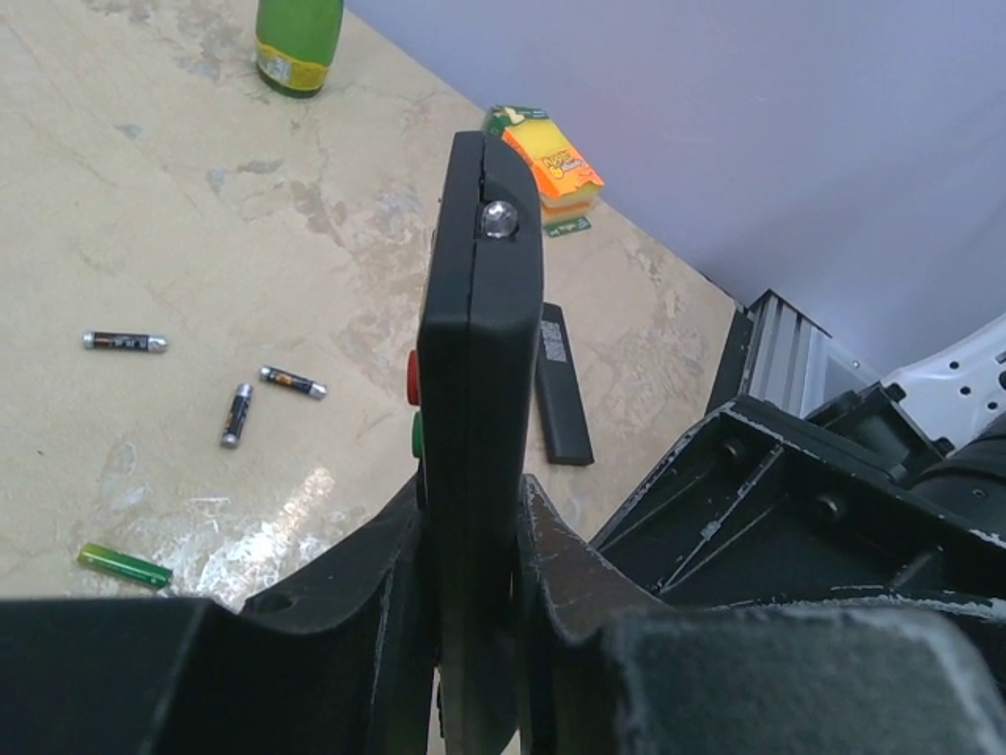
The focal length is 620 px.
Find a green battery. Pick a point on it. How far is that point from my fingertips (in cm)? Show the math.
Where the fingertips would meet: at (479, 484), depth ≈ 14.8 cm
Green battery: at (96, 557), depth ≈ 30.1 cm
Ahead = object depth - fingertip depth = 30.1 - 14.8 = 15.3 cm
Right of the fingertips ≈ -19.9 cm
Down from the fingertips ≈ 6.3 cm
Straight-line distance = √(ahead² + right² + down²) = √(15.3² + (-19.9)² + 6.3²) = 25.9 cm
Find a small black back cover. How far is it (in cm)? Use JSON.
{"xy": [560, 405], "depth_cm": 48.9}
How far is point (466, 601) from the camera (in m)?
0.100
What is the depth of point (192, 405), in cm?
37.1
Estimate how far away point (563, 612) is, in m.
0.069
